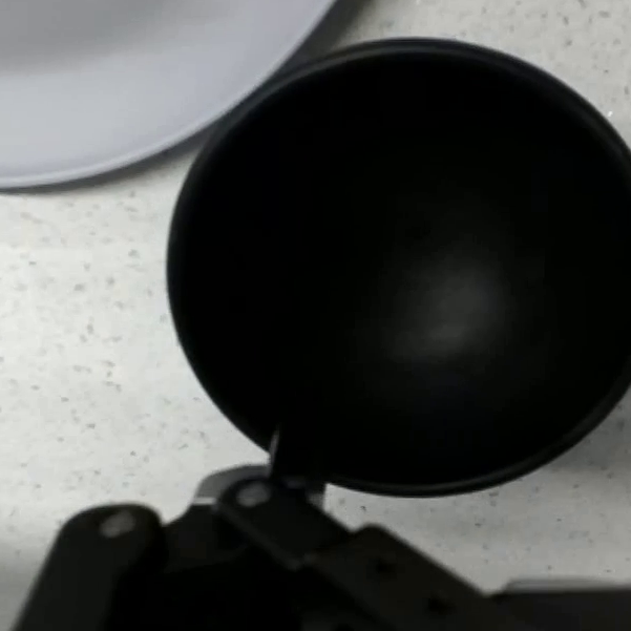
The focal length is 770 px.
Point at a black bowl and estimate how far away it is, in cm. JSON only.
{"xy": [415, 266], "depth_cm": 22.5}
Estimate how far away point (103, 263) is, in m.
0.255
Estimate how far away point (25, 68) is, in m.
0.221
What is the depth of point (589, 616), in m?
0.088
